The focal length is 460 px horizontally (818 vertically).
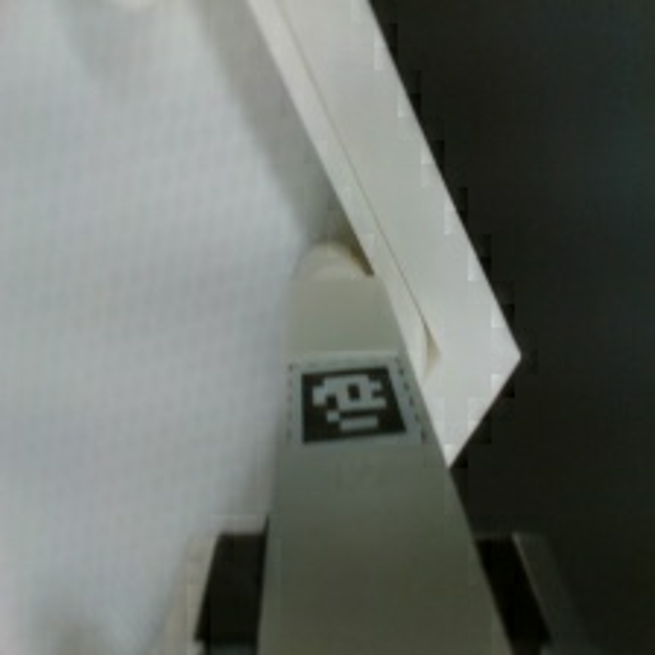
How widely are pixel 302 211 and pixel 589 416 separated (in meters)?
0.130

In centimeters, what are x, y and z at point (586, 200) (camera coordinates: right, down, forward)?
(10.0, -2.7, 18.2)

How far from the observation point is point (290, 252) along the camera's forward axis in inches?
6.83

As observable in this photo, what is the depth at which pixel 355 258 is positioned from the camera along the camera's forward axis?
166 millimetres

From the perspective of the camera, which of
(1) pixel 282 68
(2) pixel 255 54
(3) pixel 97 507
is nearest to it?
(1) pixel 282 68

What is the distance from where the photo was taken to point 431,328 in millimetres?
157

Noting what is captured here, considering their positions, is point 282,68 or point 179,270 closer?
point 282,68

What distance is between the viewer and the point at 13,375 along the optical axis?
0.172m

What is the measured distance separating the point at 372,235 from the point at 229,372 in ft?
0.217

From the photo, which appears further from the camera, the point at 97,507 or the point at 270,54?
the point at 97,507

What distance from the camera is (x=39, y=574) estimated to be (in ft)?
0.605

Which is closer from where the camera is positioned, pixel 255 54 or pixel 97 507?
pixel 255 54

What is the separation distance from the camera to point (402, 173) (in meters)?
0.147

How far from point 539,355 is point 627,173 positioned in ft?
0.168

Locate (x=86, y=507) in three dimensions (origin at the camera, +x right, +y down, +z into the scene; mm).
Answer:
(-96, 41, 182)

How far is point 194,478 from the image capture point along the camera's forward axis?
184 mm

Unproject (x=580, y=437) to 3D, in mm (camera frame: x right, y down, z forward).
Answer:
(105, 27, 197)

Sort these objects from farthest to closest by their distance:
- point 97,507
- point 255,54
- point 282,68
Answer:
point 97,507
point 255,54
point 282,68

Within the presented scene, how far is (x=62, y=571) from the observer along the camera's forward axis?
0.607 ft

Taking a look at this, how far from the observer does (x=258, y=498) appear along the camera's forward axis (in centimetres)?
18.7

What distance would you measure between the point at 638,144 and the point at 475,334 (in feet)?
0.277

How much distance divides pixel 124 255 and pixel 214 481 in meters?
0.059

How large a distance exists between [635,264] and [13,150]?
0.773 ft
